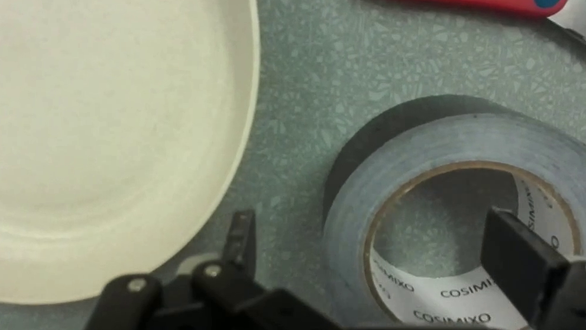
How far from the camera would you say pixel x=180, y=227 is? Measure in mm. About 207 mm from the camera.
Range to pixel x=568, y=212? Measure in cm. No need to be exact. 16 cm from the camera.
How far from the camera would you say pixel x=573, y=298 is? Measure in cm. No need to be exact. Its depth is about 10 cm.
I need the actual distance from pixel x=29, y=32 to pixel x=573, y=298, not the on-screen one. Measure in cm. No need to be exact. Straight line: 24 cm.
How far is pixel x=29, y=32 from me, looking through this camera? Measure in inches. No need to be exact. Roughly 8 in.
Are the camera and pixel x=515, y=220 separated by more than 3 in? yes
